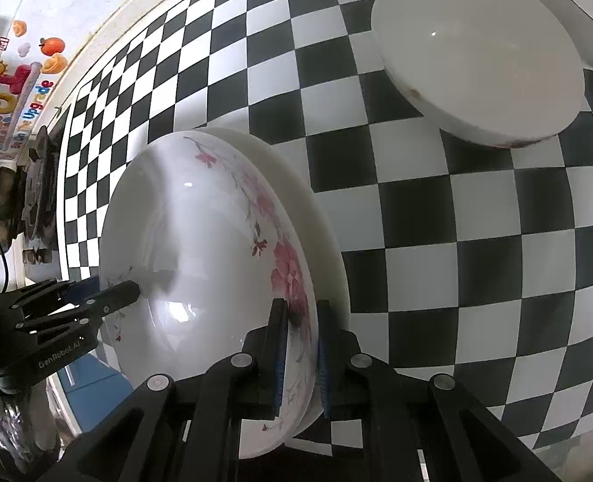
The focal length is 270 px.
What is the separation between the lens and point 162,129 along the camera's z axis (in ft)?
0.79

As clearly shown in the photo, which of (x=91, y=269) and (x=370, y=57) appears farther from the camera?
(x=91, y=269)

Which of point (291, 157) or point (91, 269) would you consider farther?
point (91, 269)

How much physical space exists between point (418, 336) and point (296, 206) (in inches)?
4.54

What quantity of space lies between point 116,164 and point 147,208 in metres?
0.17

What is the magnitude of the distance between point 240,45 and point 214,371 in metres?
0.26

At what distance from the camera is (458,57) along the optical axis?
12.5 centimetres

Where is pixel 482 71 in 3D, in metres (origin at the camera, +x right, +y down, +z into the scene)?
(0.123, -0.111, 0.119)

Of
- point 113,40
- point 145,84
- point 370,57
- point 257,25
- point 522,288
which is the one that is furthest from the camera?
point 113,40

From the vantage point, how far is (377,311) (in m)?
0.17

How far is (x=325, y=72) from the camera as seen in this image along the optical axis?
6.72 inches

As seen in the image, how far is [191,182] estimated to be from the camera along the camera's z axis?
16.0 centimetres

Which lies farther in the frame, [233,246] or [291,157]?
[291,157]

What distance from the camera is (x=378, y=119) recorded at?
159 millimetres

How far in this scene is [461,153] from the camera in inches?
5.43

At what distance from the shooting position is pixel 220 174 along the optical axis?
148mm

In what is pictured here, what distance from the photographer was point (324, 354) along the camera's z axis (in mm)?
84

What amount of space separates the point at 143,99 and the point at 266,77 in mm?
182

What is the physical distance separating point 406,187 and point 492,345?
119 mm

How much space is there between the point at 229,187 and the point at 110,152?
0.27 m

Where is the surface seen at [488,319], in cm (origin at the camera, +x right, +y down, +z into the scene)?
(11.9, 5.0, 13.3)

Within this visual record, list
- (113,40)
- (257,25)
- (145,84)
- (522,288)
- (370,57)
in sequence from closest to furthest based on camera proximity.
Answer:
1. (522,288)
2. (370,57)
3. (257,25)
4. (145,84)
5. (113,40)

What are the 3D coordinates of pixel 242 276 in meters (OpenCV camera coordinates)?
(-0.032, 0.021, 0.159)
